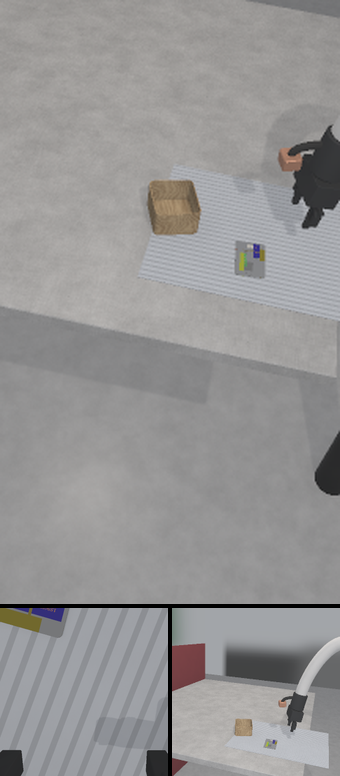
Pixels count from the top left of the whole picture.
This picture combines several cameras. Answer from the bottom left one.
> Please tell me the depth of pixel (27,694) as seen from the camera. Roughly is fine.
16 centimeters, roughly.
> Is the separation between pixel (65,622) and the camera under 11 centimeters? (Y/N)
N
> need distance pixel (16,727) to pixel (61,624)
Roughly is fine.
They're about 7 centimeters apart.
